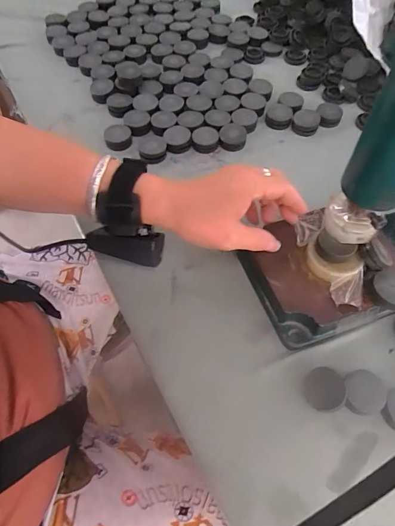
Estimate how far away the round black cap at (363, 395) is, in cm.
29.7
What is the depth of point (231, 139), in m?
0.450
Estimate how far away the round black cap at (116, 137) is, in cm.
45.5
